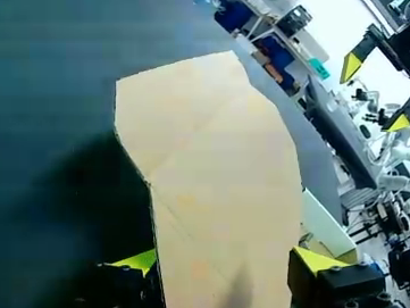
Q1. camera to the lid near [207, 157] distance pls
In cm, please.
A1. Close to 12.4 cm.

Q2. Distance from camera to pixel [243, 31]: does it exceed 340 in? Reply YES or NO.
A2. NO

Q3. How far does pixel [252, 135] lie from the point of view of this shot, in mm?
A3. Its depth is about 183 mm.

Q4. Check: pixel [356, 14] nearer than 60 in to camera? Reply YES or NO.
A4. NO

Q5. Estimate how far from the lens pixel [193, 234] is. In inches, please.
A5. Pixel [193, 234] sits about 3.8 in away.

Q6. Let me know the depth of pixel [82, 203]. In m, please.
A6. Its depth is about 0.137 m.

